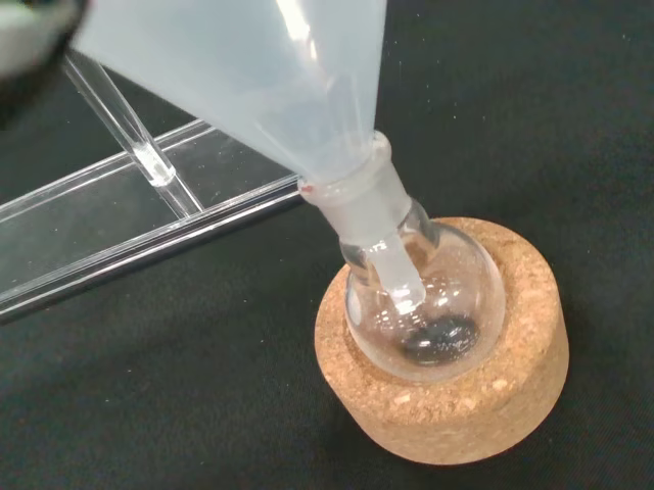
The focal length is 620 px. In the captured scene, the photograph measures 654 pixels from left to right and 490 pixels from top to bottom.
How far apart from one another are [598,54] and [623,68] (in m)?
0.02

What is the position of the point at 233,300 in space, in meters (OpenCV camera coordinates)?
(-0.043, 0.024, 0.276)

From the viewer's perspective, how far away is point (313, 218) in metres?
0.29

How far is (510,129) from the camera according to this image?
11.14 inches

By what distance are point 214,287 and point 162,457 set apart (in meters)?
0.08

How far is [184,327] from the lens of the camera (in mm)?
277

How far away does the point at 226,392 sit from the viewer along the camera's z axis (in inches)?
9.59

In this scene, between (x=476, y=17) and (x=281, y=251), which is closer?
(x=281, y=251)

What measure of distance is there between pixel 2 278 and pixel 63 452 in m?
0.14

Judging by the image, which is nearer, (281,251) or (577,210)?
(577,210)

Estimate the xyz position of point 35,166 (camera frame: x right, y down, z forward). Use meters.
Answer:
(-0.206, -0.055, 0.441)

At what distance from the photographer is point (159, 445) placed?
0.783 ft

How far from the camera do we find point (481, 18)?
353 millimetres

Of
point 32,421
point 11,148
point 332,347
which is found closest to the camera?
point 332,347

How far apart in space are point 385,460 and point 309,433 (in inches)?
1.21

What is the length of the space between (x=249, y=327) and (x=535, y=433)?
12.2 cm

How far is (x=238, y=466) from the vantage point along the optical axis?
0.22m

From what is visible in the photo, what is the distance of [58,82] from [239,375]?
38.3 centimetres

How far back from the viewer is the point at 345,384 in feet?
0.62

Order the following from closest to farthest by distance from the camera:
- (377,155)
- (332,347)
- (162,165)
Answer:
(377,155), (332,347), (162,165)

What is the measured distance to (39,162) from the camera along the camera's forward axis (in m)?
0.44

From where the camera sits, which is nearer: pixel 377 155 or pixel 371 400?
pixel 377 155

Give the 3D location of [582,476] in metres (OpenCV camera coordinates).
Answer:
(0.071, 0.065, 0.176)
